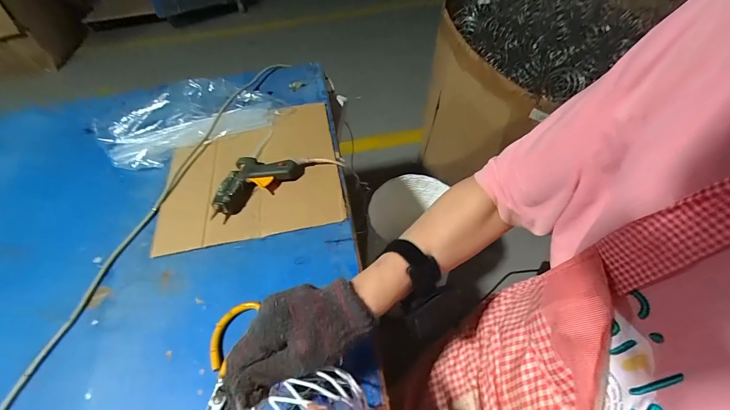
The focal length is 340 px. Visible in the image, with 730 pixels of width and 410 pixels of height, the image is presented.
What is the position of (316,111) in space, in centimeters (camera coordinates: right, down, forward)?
(-10.2, -19.8, 71.9)

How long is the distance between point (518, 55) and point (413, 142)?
2.073 ft

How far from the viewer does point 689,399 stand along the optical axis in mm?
188

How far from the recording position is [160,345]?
0.43 metres

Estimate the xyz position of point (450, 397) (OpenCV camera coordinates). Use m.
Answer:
(0.118, 0.265, 0.468)

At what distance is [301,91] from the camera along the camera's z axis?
749mm

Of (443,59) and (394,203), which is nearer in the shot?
(394,203)

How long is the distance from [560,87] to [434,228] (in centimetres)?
105.0

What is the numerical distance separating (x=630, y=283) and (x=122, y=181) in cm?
72.0

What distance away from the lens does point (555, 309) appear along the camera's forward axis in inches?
11.54

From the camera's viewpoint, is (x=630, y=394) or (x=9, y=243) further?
(x=9, y=243)

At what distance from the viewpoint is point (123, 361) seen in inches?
16.49

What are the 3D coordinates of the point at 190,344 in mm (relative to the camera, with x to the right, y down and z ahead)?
(-221, 176, 431)

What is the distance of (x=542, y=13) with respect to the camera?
1303 millimetres

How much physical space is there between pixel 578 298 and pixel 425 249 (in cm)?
14.1

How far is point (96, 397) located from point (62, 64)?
93.91 inches

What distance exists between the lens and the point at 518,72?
1.22 m

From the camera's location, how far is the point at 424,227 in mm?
372

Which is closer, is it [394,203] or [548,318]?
[548,318]

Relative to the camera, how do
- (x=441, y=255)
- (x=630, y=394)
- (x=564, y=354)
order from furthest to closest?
(x=441, y=255)
(x=564, y=354)
(x=630, y=394)

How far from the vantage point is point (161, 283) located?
1.596 feet

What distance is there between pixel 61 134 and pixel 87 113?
0.267 ft

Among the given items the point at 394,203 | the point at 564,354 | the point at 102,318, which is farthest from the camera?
the point at 394,203
